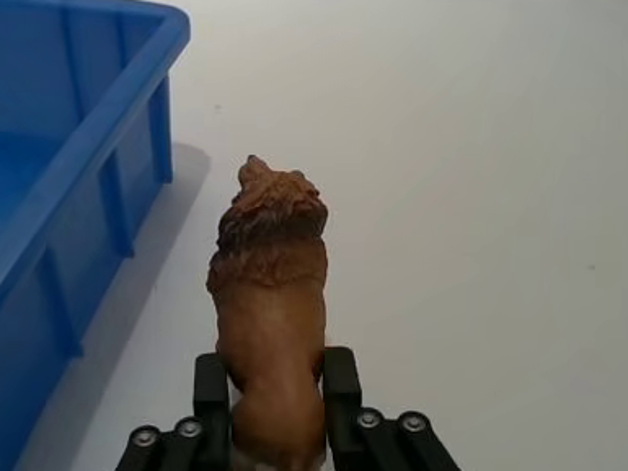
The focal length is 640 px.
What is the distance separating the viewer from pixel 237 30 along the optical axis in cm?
38.9

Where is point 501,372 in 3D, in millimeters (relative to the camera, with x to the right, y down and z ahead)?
(64, 47, 228)

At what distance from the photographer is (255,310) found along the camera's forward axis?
0.544ft

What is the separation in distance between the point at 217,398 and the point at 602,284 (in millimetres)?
176

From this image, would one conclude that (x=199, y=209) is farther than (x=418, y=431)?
Yes

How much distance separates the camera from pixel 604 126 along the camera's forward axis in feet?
1.14

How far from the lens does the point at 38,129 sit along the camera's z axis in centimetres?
28.4

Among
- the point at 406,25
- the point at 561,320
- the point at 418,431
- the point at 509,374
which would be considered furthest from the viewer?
the point at 406,25

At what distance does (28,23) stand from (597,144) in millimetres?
275

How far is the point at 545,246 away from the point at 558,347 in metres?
0.05

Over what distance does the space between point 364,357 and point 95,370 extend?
9.1 cm

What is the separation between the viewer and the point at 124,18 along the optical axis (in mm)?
241

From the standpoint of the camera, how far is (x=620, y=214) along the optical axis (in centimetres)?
29.6

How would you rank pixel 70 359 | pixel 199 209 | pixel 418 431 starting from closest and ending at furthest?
pixel 418 431, pixel 70 359, pixel 199 209

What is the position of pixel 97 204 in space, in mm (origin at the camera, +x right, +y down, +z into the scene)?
(-70, -10, 201)

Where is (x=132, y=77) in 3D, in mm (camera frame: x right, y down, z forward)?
(-61, -53, 208)

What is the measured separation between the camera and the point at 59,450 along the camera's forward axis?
0.614 ft

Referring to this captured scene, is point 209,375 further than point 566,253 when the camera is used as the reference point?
No

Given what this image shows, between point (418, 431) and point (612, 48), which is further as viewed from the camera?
point (612, 48)

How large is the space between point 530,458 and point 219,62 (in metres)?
0.26

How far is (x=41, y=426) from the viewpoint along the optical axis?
0.19 meters

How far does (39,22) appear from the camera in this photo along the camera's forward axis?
0.25 m

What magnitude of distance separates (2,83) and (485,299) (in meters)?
0.22
